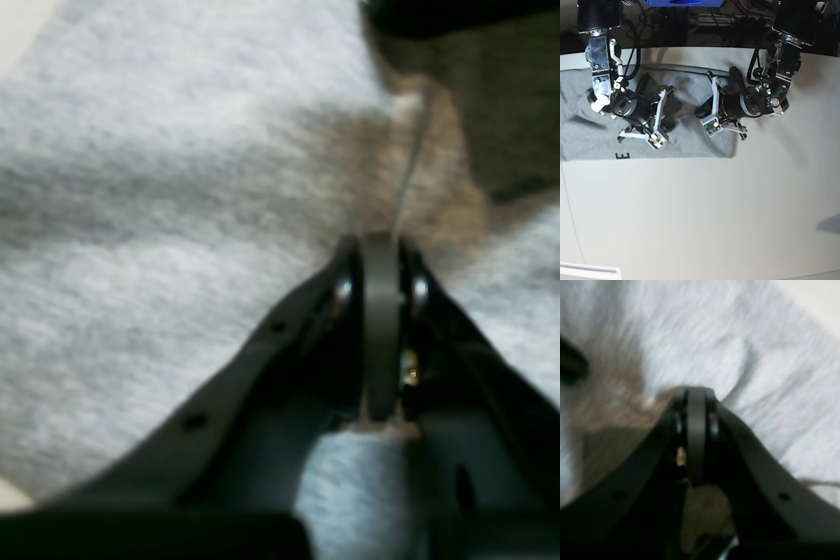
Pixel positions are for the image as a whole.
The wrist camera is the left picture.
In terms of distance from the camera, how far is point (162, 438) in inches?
2.56

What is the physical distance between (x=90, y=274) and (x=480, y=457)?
11.3 centimetres

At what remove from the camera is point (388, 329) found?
9.5 cm

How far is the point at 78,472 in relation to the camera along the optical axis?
126 mm

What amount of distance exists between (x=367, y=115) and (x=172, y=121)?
0.055 m

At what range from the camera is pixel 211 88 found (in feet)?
0.420

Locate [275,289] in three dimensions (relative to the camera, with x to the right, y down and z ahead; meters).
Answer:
(-0.001, 0.003, 0.122)

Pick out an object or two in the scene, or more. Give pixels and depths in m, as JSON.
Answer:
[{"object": "T-shirt", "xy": [101, 234], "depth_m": 0.133}]

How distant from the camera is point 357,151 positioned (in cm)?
12.3

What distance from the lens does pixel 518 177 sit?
0.379ft

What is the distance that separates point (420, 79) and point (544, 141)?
4.2cm

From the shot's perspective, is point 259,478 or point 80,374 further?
point 80,374

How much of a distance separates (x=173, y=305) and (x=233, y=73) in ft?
0.224

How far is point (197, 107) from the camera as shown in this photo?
0.128 m

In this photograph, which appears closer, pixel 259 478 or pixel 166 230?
pixel 259 478

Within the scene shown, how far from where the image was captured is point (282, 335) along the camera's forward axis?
3.38 inches

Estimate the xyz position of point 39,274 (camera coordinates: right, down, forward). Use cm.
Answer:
(-6.4, -0.2, 13.4)

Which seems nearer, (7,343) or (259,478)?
(259,478)
